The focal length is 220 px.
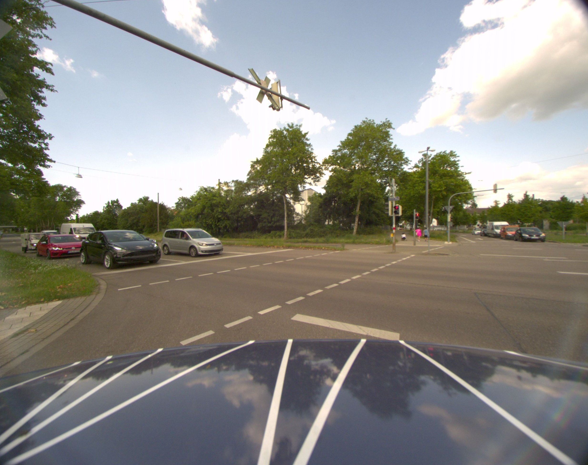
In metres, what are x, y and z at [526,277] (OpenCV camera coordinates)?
(7.23, 1.40, 6.87)

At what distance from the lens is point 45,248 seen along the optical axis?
12880mm

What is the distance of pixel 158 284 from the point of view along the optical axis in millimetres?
6841

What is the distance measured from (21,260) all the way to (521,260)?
2519 centimetres

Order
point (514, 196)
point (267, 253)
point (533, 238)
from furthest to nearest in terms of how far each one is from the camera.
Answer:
point (514, 196) > point (533, 238) > point (267, 253)

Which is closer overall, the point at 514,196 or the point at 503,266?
the point at 503,266

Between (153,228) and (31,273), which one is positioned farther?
(153,228)

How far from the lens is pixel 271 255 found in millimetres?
13221

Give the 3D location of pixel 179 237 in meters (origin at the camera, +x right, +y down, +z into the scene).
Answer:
(-6.77, 0.32, 12.61)

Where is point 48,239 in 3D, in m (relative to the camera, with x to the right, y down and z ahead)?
(-15.39, 0.41, 13.29)

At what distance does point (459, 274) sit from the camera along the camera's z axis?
7.49m

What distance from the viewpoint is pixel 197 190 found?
37.4 meters

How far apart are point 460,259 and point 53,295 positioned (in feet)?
50.0

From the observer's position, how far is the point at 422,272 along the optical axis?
25.9 feet

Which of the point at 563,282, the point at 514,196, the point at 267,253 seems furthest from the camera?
the point at 514,196

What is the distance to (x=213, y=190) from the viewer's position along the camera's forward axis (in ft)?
112

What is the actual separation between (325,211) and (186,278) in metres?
29.8

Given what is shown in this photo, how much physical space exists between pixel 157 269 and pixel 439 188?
35706 mm

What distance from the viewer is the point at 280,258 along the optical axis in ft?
38.1

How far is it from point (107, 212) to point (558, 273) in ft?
330

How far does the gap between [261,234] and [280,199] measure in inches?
260

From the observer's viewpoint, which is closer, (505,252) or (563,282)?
(563,282)

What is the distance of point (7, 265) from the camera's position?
9.08m
